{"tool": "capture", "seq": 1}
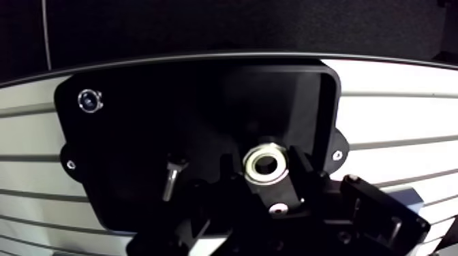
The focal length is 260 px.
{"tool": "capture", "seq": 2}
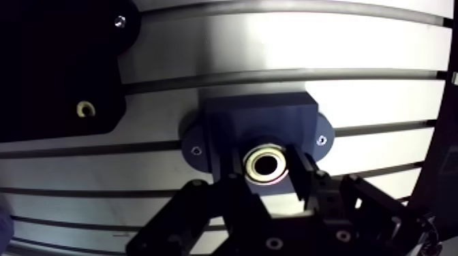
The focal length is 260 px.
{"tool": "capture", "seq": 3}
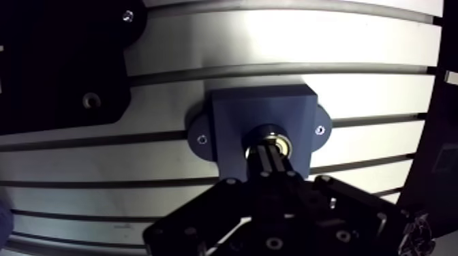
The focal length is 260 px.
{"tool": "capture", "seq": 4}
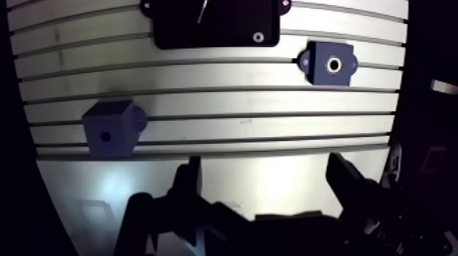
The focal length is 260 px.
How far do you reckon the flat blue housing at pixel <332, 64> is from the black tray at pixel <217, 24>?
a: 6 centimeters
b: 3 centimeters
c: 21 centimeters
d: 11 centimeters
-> c
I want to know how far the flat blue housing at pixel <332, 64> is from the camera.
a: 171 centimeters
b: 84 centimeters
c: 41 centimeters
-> c
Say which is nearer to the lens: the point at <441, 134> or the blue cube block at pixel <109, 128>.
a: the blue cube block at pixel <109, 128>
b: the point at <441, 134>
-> a
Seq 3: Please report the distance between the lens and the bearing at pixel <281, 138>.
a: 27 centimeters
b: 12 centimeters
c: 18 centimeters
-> c
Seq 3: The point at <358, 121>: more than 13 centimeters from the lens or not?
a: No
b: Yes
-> b
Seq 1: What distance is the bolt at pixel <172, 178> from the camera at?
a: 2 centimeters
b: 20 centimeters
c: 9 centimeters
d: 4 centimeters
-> b
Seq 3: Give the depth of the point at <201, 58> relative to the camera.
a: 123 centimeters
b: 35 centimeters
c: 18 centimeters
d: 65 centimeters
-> c
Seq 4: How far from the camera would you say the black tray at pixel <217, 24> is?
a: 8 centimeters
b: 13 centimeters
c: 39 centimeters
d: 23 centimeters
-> c
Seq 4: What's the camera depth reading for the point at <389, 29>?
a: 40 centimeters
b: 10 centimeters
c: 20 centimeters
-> a
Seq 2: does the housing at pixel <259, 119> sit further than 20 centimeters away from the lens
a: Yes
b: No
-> b
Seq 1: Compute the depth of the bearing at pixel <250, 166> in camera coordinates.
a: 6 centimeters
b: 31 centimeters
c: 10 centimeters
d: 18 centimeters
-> d
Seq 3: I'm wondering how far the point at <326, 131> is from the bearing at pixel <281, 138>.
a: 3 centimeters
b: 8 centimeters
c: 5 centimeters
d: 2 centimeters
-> c
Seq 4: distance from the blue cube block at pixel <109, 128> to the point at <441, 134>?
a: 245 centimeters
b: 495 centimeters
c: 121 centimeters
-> a
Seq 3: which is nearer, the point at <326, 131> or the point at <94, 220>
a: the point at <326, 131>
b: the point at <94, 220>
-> a
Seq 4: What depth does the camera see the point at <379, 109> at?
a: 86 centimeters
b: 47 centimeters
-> b
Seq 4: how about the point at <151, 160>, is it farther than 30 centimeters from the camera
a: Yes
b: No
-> a
